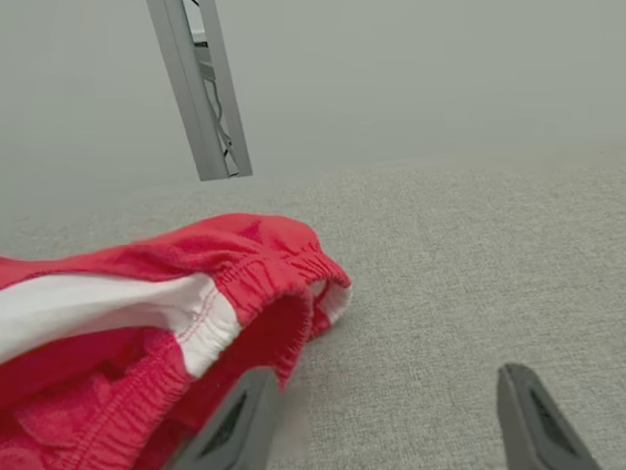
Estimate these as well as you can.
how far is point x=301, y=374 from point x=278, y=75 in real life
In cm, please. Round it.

It comes to 54 cm.

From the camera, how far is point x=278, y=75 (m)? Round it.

It's roughly 0.69 m from the lens.

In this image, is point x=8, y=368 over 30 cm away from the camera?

No

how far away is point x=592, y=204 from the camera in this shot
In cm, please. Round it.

Somewhere near 32 cm.

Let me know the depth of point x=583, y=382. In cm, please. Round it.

19 cm, roughly.

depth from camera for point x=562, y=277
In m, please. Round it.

0.25 m or so.

